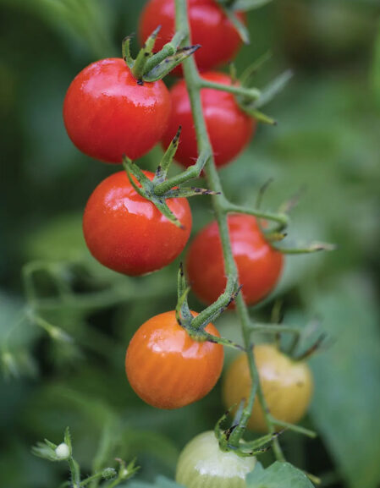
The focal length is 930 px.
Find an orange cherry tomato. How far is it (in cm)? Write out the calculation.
Location: (172, 363)
Endpoints: (127, 349), (218, 377)
Span in the image = √((218 − 127)² + (377 − 349)²) = 95 px
Real span ≈ 2.3 cm
Depth = focal length × real span ÷ span in the image = 930 × 2.3 ÷ 95 = 22.5 cm
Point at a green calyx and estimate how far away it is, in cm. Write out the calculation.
Location: (164, 183)
Endpoints: (130, 181), (215, 192)
Span in the image = √((215 − 130)² + (192 − 181)²) = 86 px
Real span ≈ 2.1 cm
Depth = focal length × real span ÷ span in the image = 930 × 2.1 ÷ 86 = 22.7 cm
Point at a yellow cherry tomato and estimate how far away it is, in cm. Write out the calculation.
Location: (274, 386)
Endpoints: (225, 375), (311, 395)
Span in the image = √((311 − 225)² + (395 − 375)²) = 88 px
Real span ≈ 2.5 cm
Depth = focal length × real span ÷ span in the image = 930 × 2.5 ÷ 88 = 26.4 cm
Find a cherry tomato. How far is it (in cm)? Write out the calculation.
Location: (114, 112)
Endpoints: (65, 96), (165, 128)
Span in the image = √((165 − 65)² + (128 − 96)²) = 105 px
Real span ≈ 2.6 cm
Depth = focal length × real span ÷ span in the image = 930 × 2.6 ÷ 105 = 23.0 cm
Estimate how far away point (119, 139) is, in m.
0.235
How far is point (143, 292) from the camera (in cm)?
35.8
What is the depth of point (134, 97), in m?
0.230
